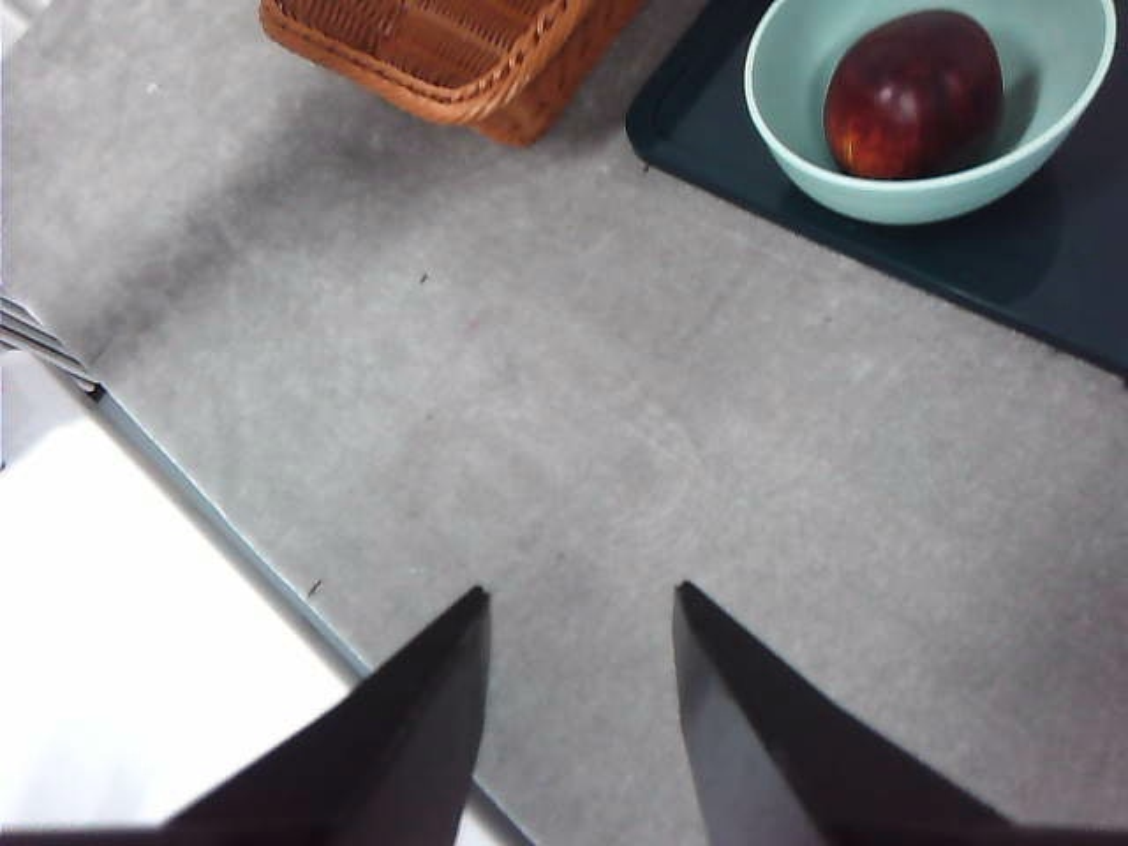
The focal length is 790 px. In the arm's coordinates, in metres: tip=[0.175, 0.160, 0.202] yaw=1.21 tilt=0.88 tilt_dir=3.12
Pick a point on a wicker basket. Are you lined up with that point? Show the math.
Wicker basket: at (450, 55)
Spot straight below the gripper: (774, 717)
Gap right in the picture ≈ -0.136 m
Gap up in the picture ≈ 0.340 m
Picture right, in the arm's axes = (cos(yaw), sin(yaw)) = (cos(1.21), sin(1.21)) = (0.353, 0.936)
Picture up, in the arm's axes = (-sin(yaw), cos(yaw)) = (-0.936, 0.353)
Move = gap right * picture right + gap up * picture up = -0.136 * (0.353, 0.936) + 0.340 * (-0.936, 0.353) = (-0.366, -0.007) m
Goal = tip + move = (0.175, 0.160) + (-0.366, -0.007) = (-0.191, 0.153) m
Length of the move = sqrt((-0.366)^2 + (-0.007)^2) = 0.366 m
Lined up (within 0.02 m)? 0.366 >= 0.02, so no
